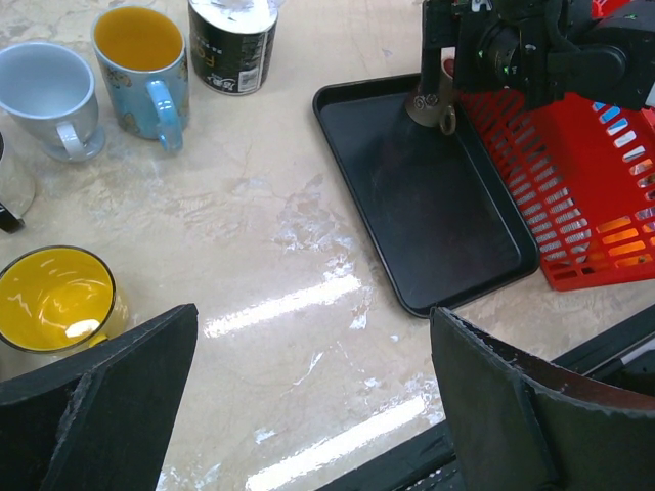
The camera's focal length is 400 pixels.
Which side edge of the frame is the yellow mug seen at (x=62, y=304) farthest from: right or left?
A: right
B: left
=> A: right
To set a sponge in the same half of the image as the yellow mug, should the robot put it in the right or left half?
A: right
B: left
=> B: left
